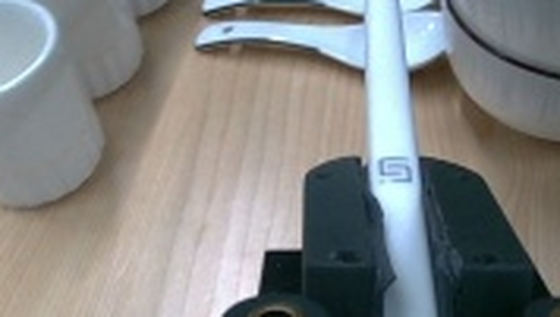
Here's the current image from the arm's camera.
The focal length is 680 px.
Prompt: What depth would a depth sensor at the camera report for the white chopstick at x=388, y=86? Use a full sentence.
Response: Measured from the camera, the white chopstick at x=388, y=86 is 14.6 cm away.

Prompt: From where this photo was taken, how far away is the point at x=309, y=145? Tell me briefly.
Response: The depth of the point at x=309, y=145 is 31.5 cm.

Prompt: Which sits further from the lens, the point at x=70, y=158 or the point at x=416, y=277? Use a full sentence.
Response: For the point at x=416, y=277 versus the point at x=70, y=158, the deeper object is the point at x=70, y=158.

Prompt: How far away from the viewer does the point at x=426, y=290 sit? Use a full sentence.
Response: From where the picture was taken, the point at x=426, y=290 is about 9.1 cm away.

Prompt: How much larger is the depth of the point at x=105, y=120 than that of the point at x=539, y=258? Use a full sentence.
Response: Depth-wise, the point at x=105, y=120 exceeds the point at x=539, y=258 by 7.8 cm.

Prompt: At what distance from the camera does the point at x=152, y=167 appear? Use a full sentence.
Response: The point at x=152, y=167 appears at a camera distance of 31.6 cm.

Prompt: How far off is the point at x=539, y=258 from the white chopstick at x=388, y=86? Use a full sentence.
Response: The real-world distance between the white chopstick at x=388, y=86 and the point at x=539, y=258 is approximately 15.1 cm.

